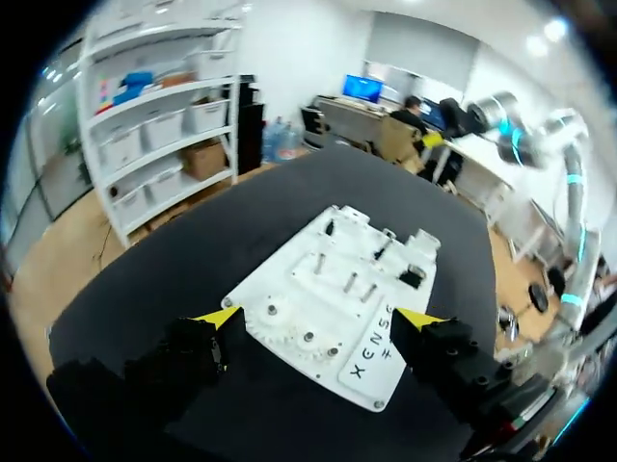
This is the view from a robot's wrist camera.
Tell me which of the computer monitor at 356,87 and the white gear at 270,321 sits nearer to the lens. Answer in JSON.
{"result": "white gear"}
